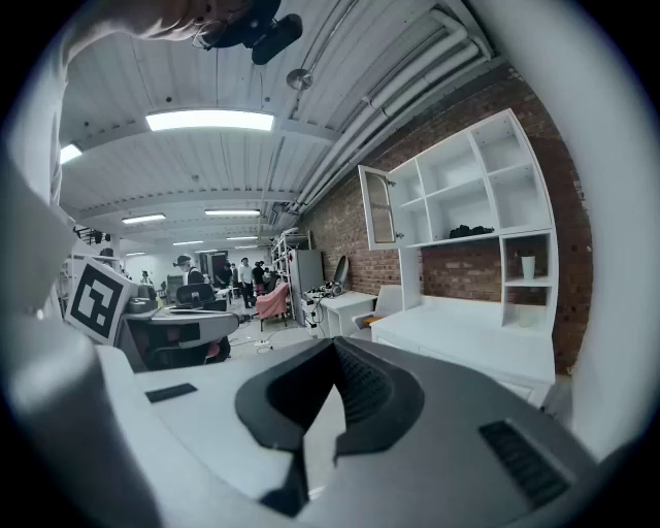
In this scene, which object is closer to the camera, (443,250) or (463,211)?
(463,211)

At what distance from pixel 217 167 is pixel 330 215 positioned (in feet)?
6.906

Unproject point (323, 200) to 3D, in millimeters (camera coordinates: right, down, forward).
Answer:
(-207, -1211, 2977)

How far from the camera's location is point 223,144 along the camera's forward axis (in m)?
1.529

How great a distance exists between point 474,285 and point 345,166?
202.8 centimetres

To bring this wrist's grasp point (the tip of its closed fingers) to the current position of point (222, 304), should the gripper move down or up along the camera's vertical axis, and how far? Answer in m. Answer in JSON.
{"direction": "down", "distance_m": 0.331}

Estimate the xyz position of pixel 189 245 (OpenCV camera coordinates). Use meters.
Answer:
(-4.346, -0.462, 3.685)

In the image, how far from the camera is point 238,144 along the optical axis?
5.330ft

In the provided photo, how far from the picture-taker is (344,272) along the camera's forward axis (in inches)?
88.10

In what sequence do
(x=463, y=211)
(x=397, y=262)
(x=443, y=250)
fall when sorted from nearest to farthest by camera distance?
(x=463, y=211) → (x=443, y=250) → (x=397, y=262)

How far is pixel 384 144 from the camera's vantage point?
59.95 inches

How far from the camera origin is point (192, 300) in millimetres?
968

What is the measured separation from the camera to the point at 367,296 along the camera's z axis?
1.910 m

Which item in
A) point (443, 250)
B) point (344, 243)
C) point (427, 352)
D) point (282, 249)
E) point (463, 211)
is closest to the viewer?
point (427, 352)

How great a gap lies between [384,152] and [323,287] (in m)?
1.934

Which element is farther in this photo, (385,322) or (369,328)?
(369,328)

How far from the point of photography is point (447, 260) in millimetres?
1110

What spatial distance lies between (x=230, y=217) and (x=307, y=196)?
2.611 m

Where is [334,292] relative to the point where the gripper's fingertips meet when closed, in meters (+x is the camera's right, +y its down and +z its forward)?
(0.020, 0.364, 1.950)

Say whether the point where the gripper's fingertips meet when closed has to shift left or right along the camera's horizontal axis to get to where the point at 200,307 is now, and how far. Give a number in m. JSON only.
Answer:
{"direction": "left", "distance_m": 1.062}

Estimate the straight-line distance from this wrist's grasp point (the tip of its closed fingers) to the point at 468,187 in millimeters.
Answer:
1151

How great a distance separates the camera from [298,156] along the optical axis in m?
2.156

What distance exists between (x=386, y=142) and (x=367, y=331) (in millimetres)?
2126

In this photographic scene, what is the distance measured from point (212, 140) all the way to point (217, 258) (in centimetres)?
347.1

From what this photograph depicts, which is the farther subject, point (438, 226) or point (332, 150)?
point (332, 150)

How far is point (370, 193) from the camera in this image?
1.076 m

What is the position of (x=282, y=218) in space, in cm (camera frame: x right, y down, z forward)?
(-140.8, -118.0, 404.8)
